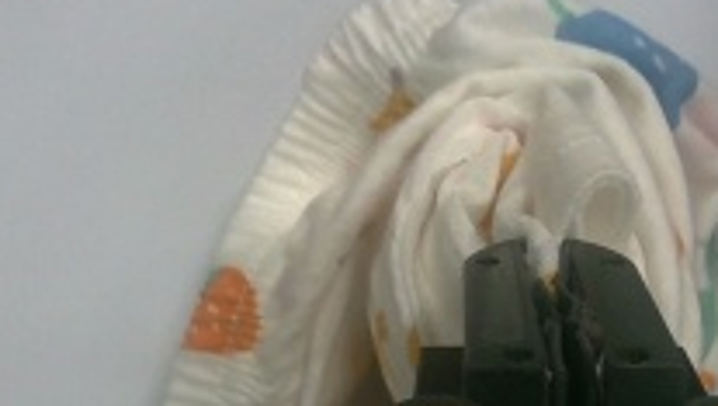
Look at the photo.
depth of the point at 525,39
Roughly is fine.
5 inches

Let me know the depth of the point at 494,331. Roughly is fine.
3 inches

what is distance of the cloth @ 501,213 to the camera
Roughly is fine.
4 inches

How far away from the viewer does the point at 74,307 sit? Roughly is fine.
7 inches

